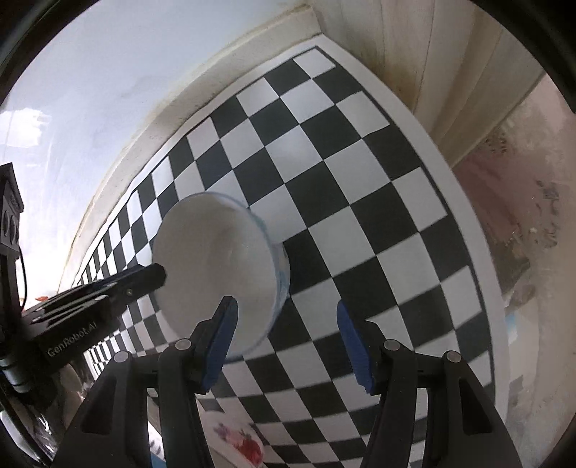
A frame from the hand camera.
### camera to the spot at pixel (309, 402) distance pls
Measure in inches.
6.7 inches

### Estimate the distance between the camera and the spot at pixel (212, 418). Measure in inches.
8.4 inches

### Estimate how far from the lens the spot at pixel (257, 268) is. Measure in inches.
7.1 inches

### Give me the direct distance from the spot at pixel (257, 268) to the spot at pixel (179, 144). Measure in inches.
6.5 inches

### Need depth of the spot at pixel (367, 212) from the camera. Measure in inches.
6.0 inches

